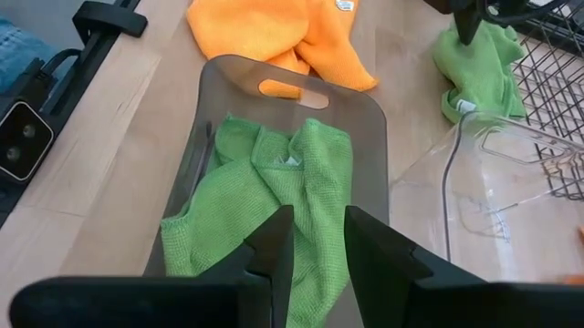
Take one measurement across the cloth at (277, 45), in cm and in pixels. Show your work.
Real size: about 15.6 cm
Edges: (199, 45), (351, 45)
Size in the image = 351 - 199 = 152 px
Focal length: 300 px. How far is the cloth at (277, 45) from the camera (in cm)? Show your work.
Distance = focal length * real size / size in the image = 300 * 15.6 / 152 = 30.8 cm
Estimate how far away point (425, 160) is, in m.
0.330
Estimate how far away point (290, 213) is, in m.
0.096
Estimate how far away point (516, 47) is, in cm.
37.9
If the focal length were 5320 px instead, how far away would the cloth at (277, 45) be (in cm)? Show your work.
Distance = focal length * real size / size in the image = 5320 * 15.6 / 152 = 546.0 cm
